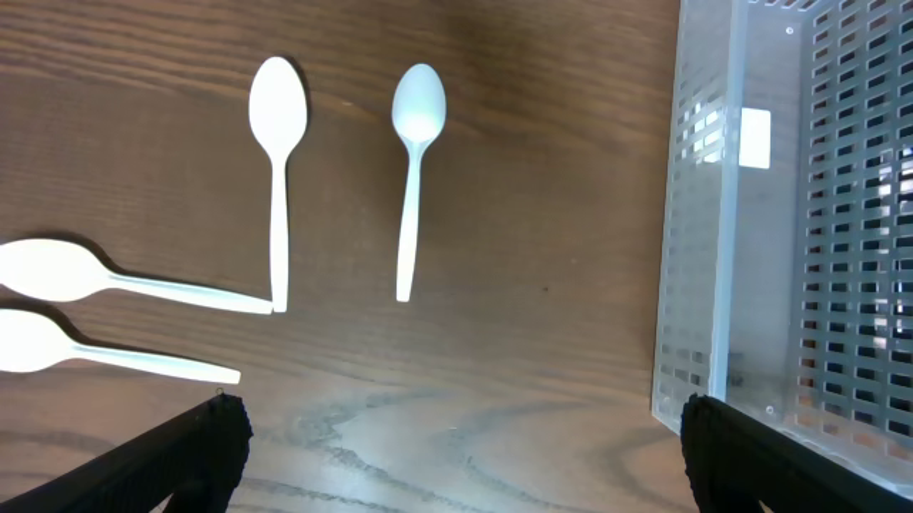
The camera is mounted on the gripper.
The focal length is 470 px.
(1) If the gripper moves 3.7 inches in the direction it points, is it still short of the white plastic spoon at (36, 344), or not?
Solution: yes
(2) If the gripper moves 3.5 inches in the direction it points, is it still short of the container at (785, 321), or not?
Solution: yes
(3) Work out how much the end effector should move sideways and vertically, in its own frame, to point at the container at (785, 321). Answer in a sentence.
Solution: The sideways and vertical offset from the gripper's axis to the container at (785, 321) is 24.2 centimeters right and 12.1 centimeters down.
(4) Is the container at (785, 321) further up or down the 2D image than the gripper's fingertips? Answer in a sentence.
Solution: In the 2D image, the container at (785, 321) appears further up.
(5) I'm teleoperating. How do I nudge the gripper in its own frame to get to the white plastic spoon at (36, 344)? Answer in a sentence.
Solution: The fingertips will meet the white plastic spoon at (36, 344) after a gripper-frame move of 26.7 centimeters left, 10.4 centimeters down and 16.4 centimeters forward.
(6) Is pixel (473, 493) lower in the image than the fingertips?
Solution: Yes.
